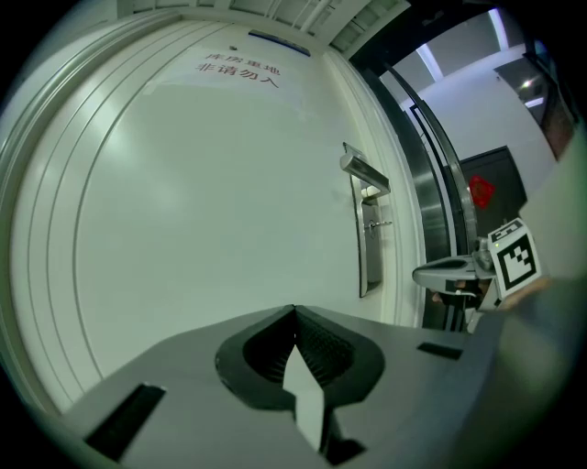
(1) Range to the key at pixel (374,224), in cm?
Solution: The key at pixel (374,224) appears at a camera distance of 26.7cm.
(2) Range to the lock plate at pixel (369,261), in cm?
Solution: The lock plate at pixel (369,261) appears at a camera distance of 24.6cm.
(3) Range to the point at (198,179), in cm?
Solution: The point at (198,179) appears at a camera distance of 13.8cm.
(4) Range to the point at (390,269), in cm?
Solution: The point at (390,269) appears at a camera distance of 27.2cm.
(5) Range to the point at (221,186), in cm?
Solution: The point at (221,186) appears at a camera distance of 15.1cm.
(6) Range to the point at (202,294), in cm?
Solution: The point at (202,294) appears at a camera distance of 12.6cm.
